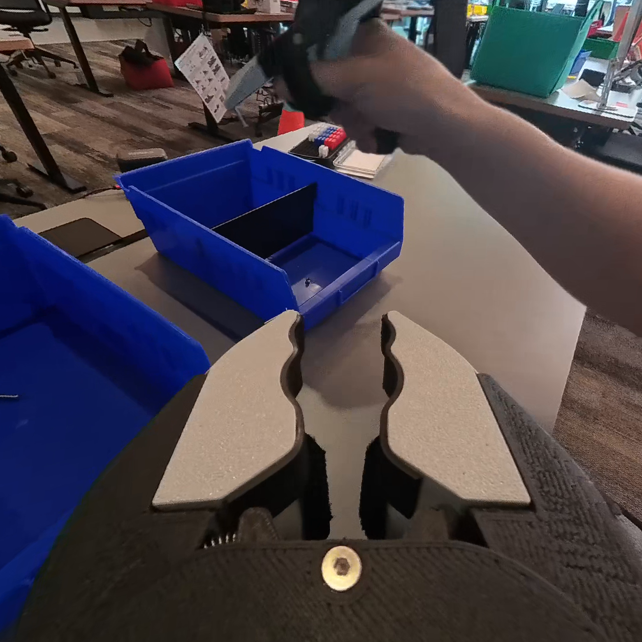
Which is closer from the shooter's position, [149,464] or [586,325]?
[149,464]

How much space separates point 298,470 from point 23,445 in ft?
1.09

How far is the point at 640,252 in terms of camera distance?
21.6 centimetres

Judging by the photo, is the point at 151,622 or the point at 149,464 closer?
the point at 151,622

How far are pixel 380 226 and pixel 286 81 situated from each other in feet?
0.74

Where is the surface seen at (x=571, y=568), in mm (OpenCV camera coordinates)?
(40, 40, 47)

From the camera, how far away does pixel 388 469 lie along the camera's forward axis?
0.225 ft

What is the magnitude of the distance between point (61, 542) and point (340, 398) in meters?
0.28

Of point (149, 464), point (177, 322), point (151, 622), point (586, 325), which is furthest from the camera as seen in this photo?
point (586, 325)

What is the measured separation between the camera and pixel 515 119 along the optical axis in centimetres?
23.7

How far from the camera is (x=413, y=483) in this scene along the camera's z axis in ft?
0.21

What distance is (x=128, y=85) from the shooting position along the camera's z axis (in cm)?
401.4

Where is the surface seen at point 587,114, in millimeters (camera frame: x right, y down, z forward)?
(1136, -867, 1376)

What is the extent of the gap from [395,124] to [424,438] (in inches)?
10.64

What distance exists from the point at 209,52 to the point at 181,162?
2.60 m

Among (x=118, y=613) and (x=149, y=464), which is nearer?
(x=118, y=613)

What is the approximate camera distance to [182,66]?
7.694 feet

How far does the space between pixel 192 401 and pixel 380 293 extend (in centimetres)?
37.7

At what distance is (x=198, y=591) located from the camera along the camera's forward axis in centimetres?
4.6

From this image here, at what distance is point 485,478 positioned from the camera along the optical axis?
6.2cm

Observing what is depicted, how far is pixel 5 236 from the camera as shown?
355 millimetres

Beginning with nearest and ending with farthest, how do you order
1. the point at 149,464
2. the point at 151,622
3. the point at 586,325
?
the point at 151,622, the point at 149,464, the point at 586,325

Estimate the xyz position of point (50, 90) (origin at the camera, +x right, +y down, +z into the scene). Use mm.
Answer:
(-2719, -2319, 3747)
